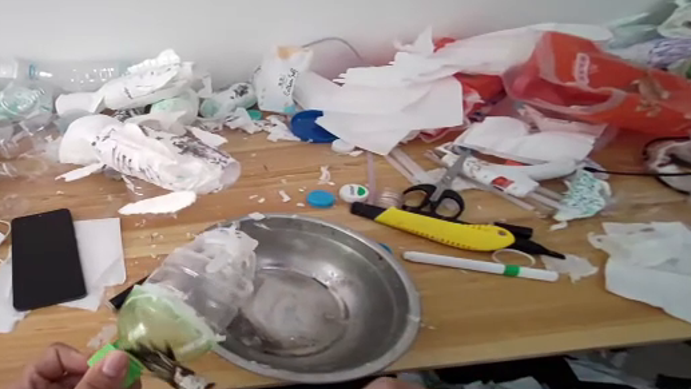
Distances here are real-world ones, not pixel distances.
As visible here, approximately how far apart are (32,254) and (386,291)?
14.15 inches

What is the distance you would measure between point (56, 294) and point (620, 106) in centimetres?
65.0

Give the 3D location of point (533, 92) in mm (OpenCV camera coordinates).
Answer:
(222, -177, 701)

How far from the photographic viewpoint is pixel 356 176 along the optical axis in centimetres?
60.7

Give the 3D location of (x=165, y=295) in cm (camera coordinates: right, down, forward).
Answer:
(-9.9, 8.1, 23.7)

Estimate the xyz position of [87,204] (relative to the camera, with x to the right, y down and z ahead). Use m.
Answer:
(-0.307, 0.021, 0.469)

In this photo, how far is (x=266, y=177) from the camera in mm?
576

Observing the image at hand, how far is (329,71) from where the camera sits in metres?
0.756

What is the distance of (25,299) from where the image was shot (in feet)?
1.144

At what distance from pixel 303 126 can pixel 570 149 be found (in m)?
0.304

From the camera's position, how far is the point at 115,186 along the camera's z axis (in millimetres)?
514

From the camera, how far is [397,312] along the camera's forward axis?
40.1 centimetres

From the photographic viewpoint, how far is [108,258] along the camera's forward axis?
0.415 m

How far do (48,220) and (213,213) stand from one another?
20.6 cm

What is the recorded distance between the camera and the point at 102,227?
1.462 ft

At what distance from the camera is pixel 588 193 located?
632 millimetres

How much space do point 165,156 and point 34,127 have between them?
0.367 meters

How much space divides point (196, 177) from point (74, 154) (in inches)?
7.00
